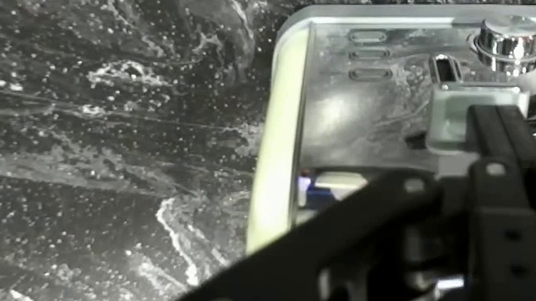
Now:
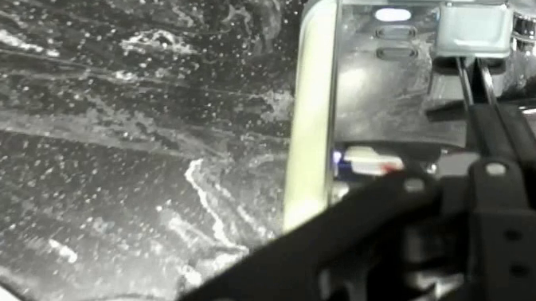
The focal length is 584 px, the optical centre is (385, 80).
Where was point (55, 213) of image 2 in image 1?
[17, 261]
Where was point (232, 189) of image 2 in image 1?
[205, 230]
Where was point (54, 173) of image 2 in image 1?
[16, 216]
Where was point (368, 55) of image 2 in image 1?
[340, 77]
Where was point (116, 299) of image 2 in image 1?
out of view
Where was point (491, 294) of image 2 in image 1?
on the gripper
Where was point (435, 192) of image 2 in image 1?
on the gripper
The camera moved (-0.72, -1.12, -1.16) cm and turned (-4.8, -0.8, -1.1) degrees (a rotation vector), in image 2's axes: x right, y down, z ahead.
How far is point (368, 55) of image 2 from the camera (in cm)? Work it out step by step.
Same point in image 1: (340, 77)
Lens distortion: small
With the camera's turn undone = (340, 77) rotated by (4.8, 0.8, 1.1) degrees = (349, 27)
Disparity in y = 27 - 55 = -28 px
Pixels from centre = 27 - 80 = -53 px
Depth = (focal length * move down - pixels from centre * move ahead) / disparity = (584 * (-1.12) - (-53) * (-1.16)) / (-28) = (-654.08 - 61.48) / (-28) = -715.56 / (-28) = 25.6 cm
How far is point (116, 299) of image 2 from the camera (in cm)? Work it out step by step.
Same point in image 1: out of view, so can't triangulate
Depth ≈ 44.4 cm
